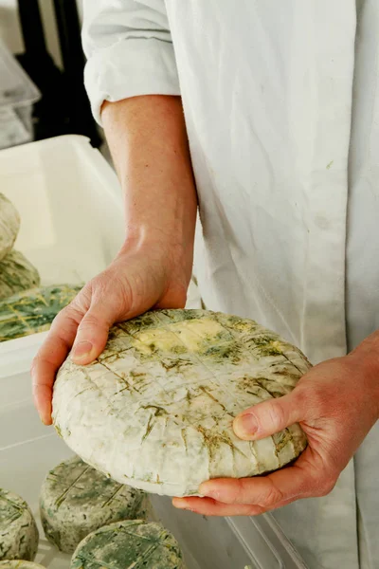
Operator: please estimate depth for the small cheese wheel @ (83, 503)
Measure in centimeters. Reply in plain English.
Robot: 96.8 cm from the camera.
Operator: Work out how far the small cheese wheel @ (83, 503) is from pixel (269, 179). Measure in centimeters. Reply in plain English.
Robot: About 33.5 cm, straight-line.
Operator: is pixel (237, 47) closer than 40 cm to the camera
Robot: No.
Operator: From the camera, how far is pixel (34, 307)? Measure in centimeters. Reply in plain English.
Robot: Around 119.8 cm.
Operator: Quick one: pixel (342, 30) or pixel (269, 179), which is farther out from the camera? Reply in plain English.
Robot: It's pixel (269, 179).
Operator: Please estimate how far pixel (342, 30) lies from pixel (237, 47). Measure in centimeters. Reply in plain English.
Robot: 12.9 cm
